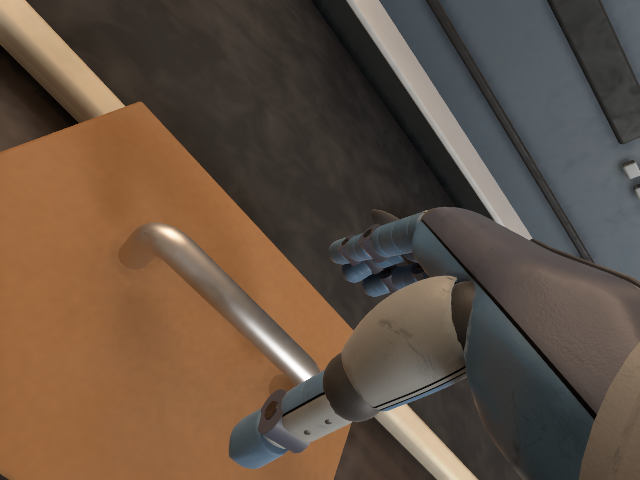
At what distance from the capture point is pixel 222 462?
0.16 m

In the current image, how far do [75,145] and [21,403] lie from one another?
11.7cm

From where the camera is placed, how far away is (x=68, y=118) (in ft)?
0.87

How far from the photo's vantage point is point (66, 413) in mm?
127

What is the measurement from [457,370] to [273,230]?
284 mm

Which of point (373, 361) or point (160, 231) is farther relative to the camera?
point (160, 231)

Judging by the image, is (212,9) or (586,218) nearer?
(212,9)

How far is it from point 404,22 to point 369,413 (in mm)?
663

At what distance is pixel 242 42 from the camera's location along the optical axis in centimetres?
42.6

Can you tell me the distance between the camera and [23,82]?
0.25 m

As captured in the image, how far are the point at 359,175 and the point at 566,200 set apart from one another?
0.45 meters

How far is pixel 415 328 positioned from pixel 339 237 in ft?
1.12

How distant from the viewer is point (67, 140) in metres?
0.16

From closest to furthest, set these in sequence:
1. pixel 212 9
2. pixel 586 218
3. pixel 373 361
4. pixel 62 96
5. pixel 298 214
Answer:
1. pixel 373 361
2. pixel 62 96
3. pixel 298 214
4. pixel 212 9
5. pixel 586 218

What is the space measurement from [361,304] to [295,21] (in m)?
0.47

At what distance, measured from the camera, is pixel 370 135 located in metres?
0.58

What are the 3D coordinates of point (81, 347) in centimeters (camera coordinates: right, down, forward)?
(-10.0, 4.5, 13.8)

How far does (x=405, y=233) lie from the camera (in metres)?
0.13

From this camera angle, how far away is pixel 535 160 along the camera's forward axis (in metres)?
0.62

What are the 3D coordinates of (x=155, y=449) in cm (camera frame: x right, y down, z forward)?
(-7.1, 9.0, 14.2)

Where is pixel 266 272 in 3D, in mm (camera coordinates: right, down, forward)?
(-35, 21, 217)

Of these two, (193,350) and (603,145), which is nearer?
(193,350)

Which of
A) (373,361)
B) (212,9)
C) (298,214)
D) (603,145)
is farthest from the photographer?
(603,145)
